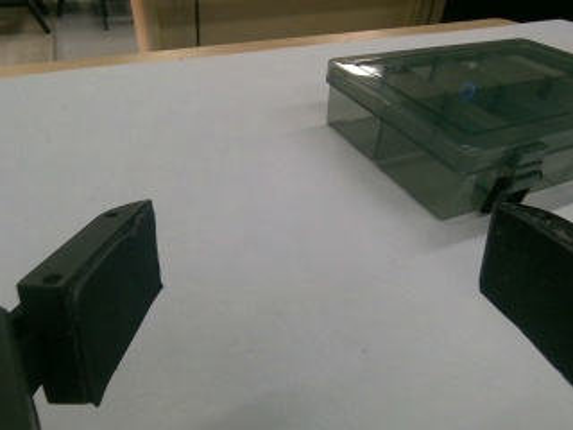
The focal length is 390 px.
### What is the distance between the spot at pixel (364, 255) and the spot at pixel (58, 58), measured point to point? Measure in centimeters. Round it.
~277cm

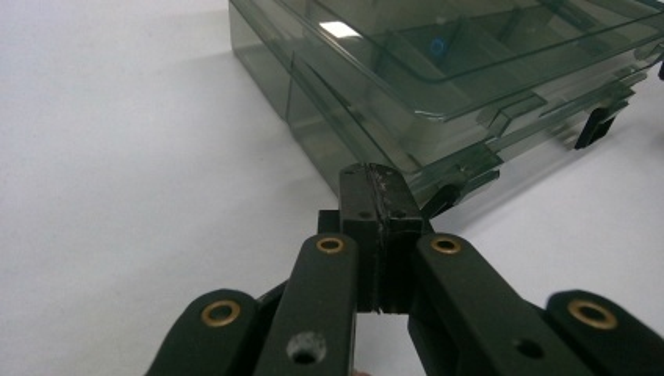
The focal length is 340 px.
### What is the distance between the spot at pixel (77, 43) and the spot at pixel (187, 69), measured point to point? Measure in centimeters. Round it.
~5cm

